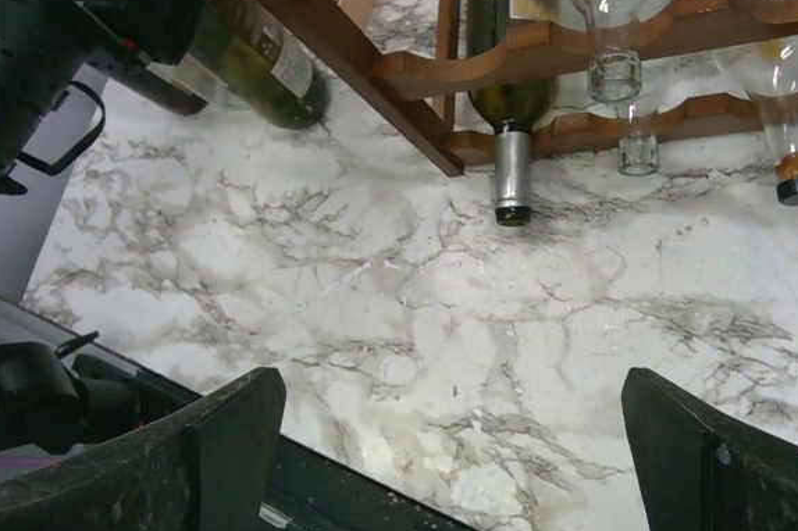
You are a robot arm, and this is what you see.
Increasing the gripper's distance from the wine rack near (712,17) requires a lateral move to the left.
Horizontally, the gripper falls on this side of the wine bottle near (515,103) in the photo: left
